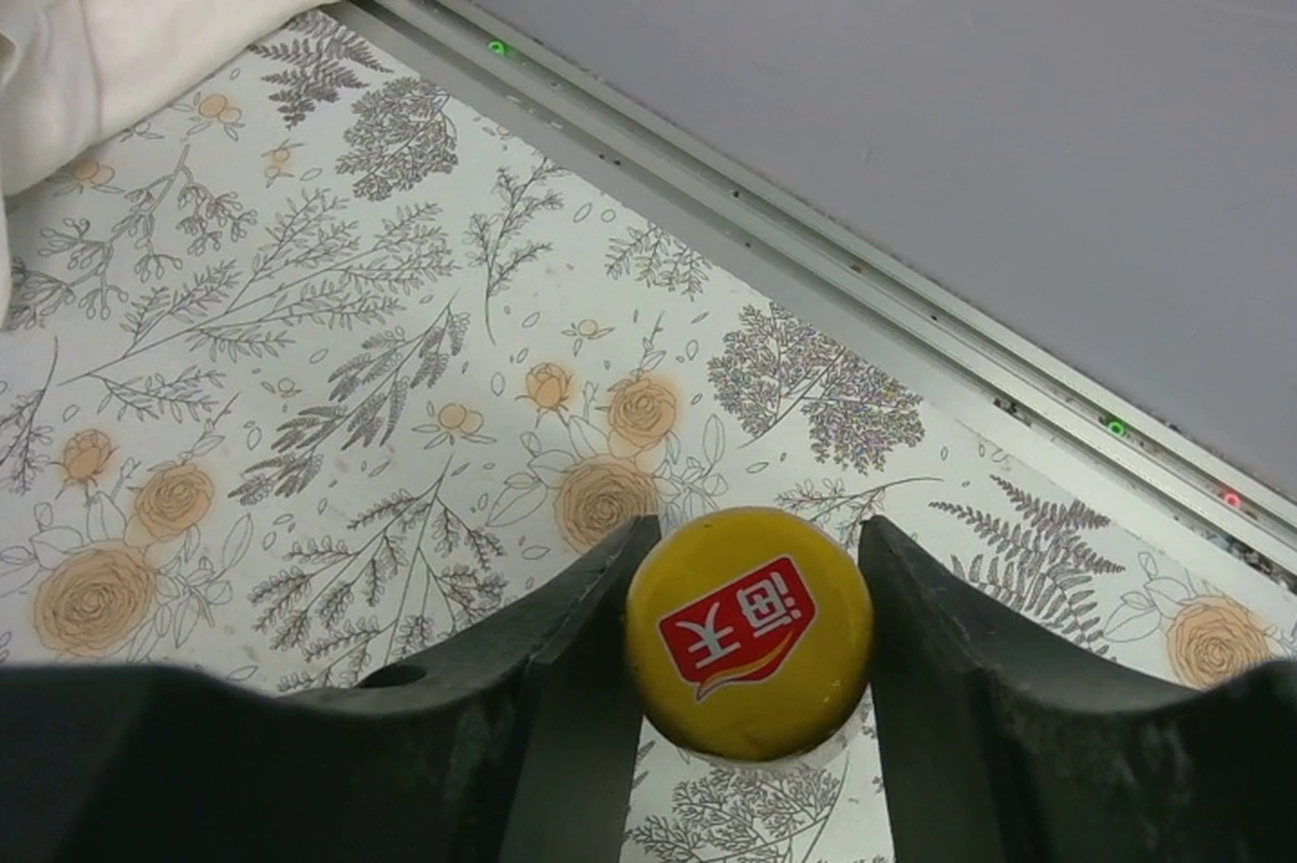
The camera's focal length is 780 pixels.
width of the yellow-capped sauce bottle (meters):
0.035
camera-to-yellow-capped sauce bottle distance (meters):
0.110
